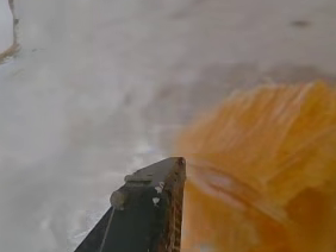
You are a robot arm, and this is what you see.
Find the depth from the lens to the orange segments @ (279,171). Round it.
0.09 m.
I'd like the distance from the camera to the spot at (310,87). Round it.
0.10 m.
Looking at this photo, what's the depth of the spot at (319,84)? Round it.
0.10 m.
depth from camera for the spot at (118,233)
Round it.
0.07 m.
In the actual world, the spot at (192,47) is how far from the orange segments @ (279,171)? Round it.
0.03 m.
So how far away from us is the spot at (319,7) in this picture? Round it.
0.10 m.
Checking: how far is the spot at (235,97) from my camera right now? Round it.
0.11 m.
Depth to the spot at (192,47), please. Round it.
0.11 m.
